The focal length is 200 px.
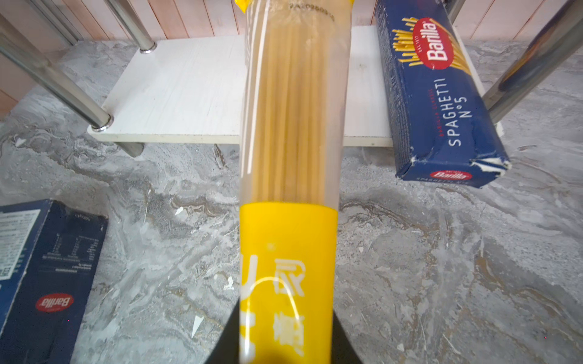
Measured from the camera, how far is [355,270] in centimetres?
22.4

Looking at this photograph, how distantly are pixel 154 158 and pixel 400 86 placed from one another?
349 mm

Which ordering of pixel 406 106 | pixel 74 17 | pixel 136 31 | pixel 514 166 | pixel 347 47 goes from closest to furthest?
pixel 347 47
pixel 406 106
pixel 514 166
pixel 136 31
pixel 74 17

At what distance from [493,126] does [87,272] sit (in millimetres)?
436

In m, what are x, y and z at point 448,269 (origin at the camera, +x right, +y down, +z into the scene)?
(0.181, 0.090, 0.214)

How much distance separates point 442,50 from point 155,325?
402mm

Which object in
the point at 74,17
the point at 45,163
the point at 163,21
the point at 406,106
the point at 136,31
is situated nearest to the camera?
the point at 406,106

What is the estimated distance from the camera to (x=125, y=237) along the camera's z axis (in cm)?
27.3

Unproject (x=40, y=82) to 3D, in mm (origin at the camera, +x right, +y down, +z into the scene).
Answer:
(-254, -97, 218)

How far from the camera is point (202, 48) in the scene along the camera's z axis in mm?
335

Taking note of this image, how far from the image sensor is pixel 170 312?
0.23 metres

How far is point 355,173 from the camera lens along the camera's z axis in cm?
27.5

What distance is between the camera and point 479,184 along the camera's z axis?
0.17 meters

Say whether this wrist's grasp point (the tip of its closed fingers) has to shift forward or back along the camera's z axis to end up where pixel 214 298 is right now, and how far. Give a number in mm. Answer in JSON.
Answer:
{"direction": "forward", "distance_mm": 132}

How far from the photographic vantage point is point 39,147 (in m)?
0.38

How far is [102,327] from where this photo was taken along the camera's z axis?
0.747 ft

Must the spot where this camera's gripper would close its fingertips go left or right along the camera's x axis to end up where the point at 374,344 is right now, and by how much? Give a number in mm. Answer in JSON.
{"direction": "right", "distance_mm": 94}

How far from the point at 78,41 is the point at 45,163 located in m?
0.43

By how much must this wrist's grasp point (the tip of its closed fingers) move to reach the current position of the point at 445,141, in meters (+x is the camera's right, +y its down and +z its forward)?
(0.136, -0.078, 0.069)

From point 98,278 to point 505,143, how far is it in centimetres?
54.7

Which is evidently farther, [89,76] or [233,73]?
[89,76]

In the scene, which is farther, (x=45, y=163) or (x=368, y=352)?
(x=45, y=163)

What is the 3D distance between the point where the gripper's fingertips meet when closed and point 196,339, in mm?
179

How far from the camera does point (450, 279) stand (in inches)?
8.24

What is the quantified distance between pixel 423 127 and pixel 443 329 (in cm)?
17.9

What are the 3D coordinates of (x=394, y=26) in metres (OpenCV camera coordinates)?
(0.141, -0.170, 0.243)
